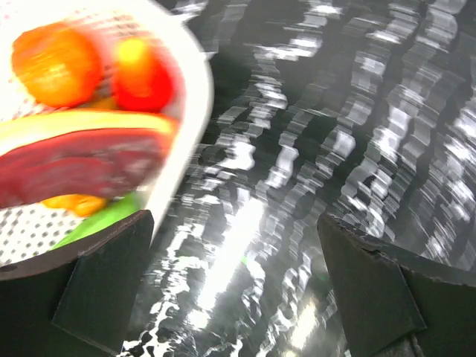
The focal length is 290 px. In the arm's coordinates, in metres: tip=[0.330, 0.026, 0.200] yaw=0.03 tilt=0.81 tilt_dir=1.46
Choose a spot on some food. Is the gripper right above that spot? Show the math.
Food: at (56, 63)
Where the gripper would land: (213, 186)
Error right in the picture ≈ -0.134 m
Error up in the picture ≈ 0.109 m
Picture right, in the arm's axes = (cos(yaw), sin(yaw)) = (cos(0.03), sin(0.03)) = (1.000, 0.030)
Picture up, in the arm's axes = (-sin(yaw), cos(yaw)) = (-0.030, 1.000)
Move = error right × picture right + error up × picture up = -0.134 × (1.000, 0.030) + 0.109 × (-0.030, 1.000) = (-0.137, 0.105) m
Goal = tip + move = (0.330, 0.026) + (-0.137, 0.105) = (0.193, 0.131) m
Distance to move = √((-0.137)² + 0.105²) = 0.173 m
Lined up (within 0.02 m)? 0.173 ≥ 0.02, so no
